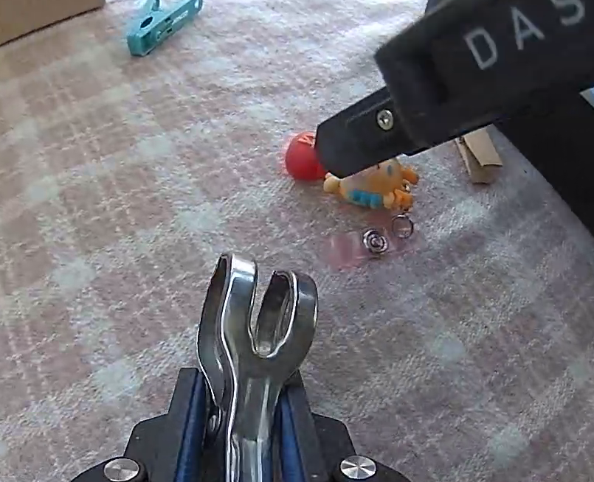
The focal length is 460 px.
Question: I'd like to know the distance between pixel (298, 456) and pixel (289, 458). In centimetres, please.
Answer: 0.3

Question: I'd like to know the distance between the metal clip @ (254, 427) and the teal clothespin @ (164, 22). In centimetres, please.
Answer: 22.8

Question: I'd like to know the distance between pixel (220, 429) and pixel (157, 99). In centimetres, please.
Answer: 18.0

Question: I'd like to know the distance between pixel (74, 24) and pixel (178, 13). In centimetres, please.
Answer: 7.9

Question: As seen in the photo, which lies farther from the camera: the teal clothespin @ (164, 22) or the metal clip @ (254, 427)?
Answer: teal clothespin

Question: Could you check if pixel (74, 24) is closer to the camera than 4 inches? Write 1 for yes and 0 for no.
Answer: 0

